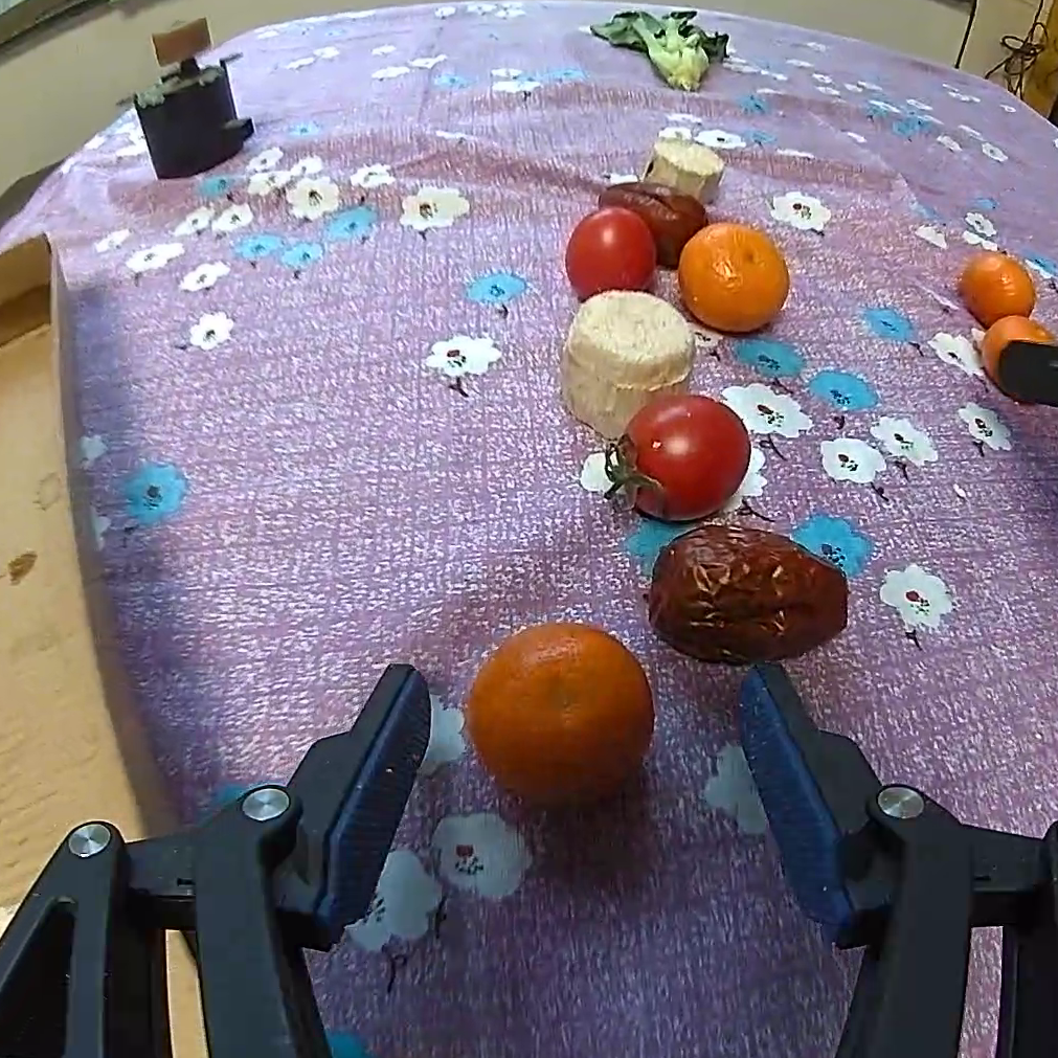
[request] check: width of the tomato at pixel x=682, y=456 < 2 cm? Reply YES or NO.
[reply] NO
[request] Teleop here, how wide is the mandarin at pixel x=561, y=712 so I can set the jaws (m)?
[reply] Maybe 0.03 m.
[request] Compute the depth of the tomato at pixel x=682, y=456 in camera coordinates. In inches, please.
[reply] Roughly 6 in from the viewpoint.
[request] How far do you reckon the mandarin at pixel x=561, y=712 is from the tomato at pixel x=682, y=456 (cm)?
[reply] roughly 6 cm
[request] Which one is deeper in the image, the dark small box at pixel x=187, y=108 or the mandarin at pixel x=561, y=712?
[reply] The dark small box.
